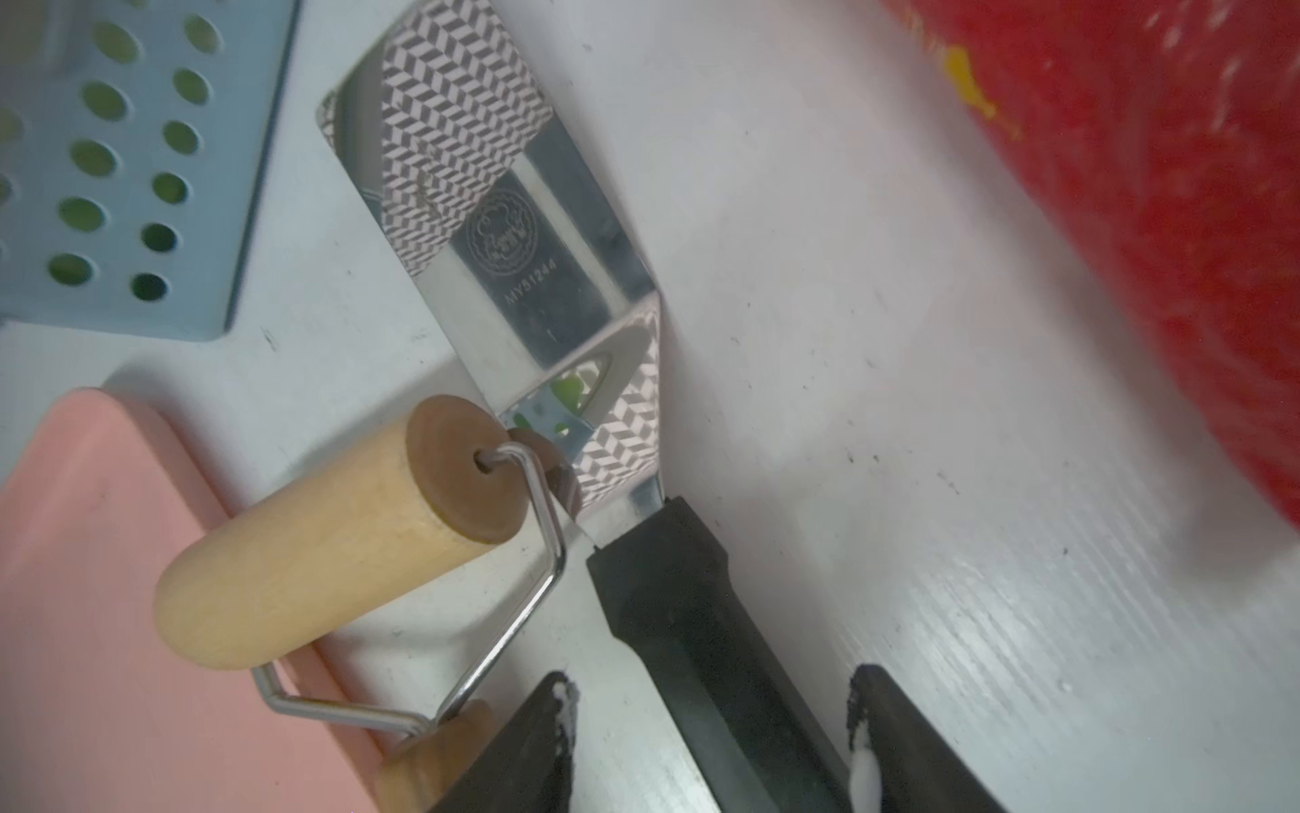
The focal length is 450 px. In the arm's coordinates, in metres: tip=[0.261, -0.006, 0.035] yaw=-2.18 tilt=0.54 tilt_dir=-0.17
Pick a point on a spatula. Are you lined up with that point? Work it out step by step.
Spatula: at (676, 598)
Spot straight below the gripper: (701, 675)
Offset right in the image ≈ -0.006 m
Offset up in the image ≈ 0.014 m
Image right, in the arm's axes = (cos(yaw), sin(yaw)) = (cos(-2.18), sin(-2.18)) = (-0.572, -0.820)
Image up, in the arm's axes = (-sin(yaw), cos(yaw)) = (0.820, -0.572)
Move = offset right × image right + offset up × image up = -0.006 × (-0.572, -0.820) + 0.014 × (0.820, -0.572) = (0.015, -0.003) m
New position = tip + move = (0.261, -0.006) + (0.015, -0.003) = (0.276, -0.009) m
Distance to move = √(0.015² + (-0.003)²) = 0.015 m
Lined up (within 0.02 m)? 0.015 < 0.02, so yes
